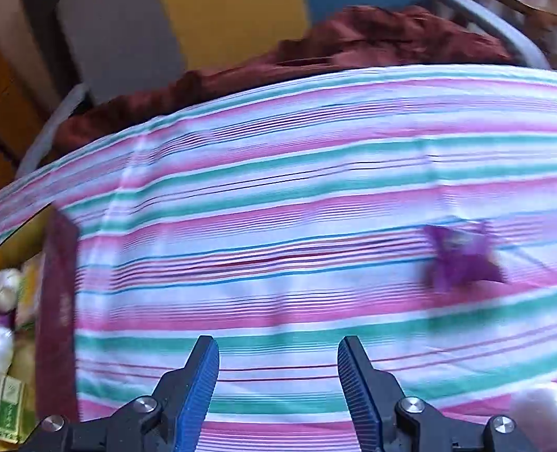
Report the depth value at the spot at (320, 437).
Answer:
I'd estimate 175 millimeters.
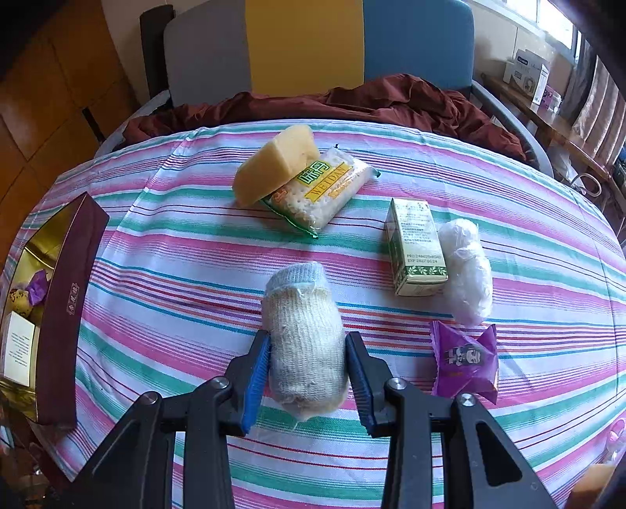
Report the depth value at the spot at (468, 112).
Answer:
I'd estimate 364 millimeters.
